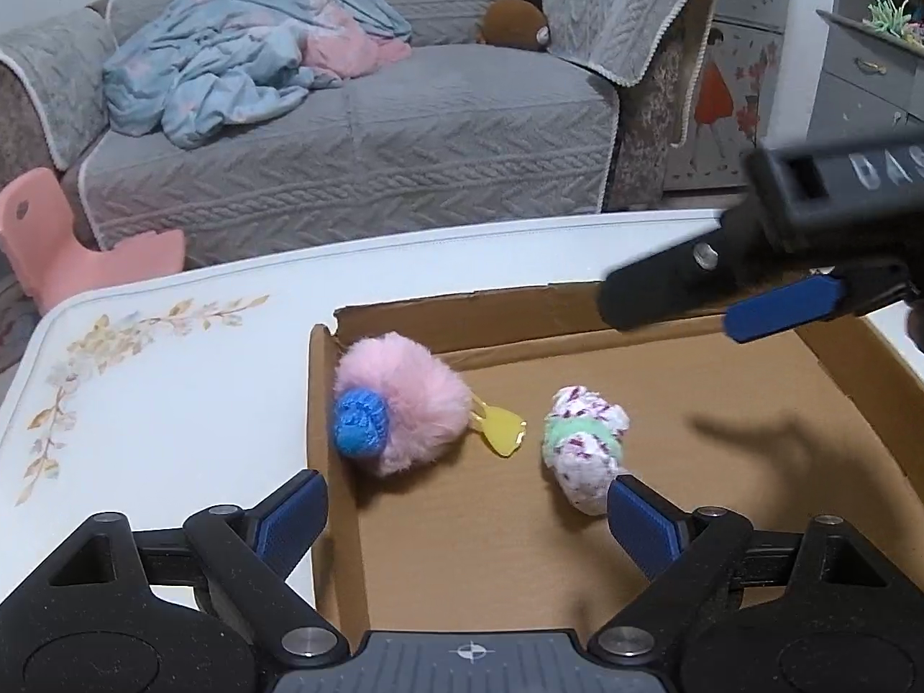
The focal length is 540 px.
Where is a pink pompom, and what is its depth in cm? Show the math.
Position in the image: (426, 395)
Endpoints: (375, 338), (435, 458)
Apparent size = sqrt((435 - 375)**2 + (458 - 338)**2) = 134 px
True size ~ 6.2 cm
Depth = focal length * true size / apparent size = 540 * 6.2 / 134 = 25.0 cm
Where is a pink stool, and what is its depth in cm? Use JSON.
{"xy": [31, 221], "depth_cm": 68.4}
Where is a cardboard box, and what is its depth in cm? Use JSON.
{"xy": [789, 428], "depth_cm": 26.8}
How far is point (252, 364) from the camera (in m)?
0.32
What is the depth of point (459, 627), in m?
0.20
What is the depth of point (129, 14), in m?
1.02
